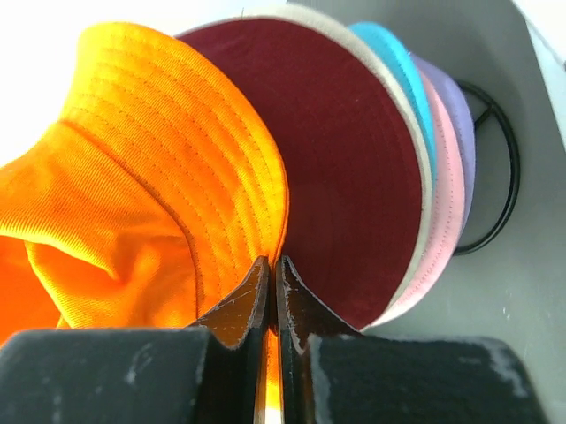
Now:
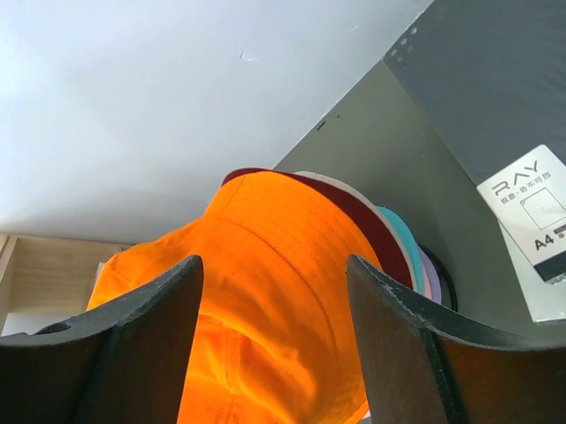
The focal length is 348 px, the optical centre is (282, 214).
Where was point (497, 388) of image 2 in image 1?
on the gripper
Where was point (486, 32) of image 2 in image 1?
out of view
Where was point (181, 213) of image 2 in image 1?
hidden
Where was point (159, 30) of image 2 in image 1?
out of view
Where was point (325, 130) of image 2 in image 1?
out of view
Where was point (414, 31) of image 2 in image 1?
out of view
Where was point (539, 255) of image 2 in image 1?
out of view
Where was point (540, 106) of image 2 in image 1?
out of view
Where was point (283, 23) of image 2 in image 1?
out of view
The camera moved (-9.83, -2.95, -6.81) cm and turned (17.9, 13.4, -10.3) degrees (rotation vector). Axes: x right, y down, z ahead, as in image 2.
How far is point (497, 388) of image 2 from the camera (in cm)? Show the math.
In image 1: it moves with the camera, so can't triangulate
Depth by eye ≈ 5.2 cm
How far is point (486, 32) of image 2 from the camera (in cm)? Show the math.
In image 1: out of view, so can't triangulate
Depth by eye ≈ 33.2 cm
